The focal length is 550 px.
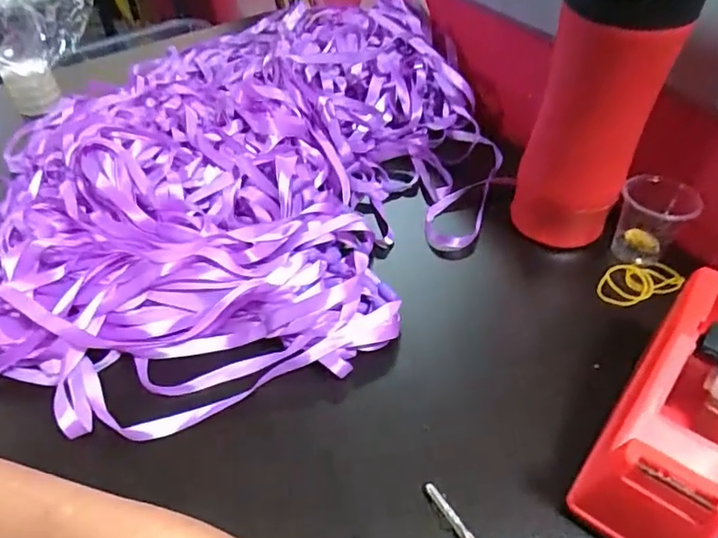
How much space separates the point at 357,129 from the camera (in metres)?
0.52

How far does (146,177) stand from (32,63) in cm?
26.8

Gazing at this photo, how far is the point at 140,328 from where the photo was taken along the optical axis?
0.36m

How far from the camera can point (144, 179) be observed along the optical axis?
0.43 m

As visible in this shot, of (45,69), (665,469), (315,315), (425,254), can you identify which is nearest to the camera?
(665,469)

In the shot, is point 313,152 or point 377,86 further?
point 377,86

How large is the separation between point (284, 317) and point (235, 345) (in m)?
0.04

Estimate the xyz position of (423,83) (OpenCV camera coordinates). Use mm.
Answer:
(63, -183, 543)

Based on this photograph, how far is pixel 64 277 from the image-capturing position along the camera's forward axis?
0.37m

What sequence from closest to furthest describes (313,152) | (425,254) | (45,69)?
(313,152), (425,254), (45,69)

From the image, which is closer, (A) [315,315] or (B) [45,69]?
(A) [315,315]

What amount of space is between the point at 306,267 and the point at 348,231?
0.06 m

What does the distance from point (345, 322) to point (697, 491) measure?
0.20m

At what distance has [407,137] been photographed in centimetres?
52.8

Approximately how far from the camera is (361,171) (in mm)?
500

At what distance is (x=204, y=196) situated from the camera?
440mm

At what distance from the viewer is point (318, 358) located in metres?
0.34

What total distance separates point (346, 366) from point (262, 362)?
0.179 ft

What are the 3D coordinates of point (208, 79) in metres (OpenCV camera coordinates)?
(-0.173, -0.216, 0.616)

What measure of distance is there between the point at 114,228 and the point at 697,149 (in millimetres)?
419

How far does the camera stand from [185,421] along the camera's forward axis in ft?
1.08

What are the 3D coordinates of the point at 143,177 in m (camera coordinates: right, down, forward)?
(-0.175, -0.074, 0.435)
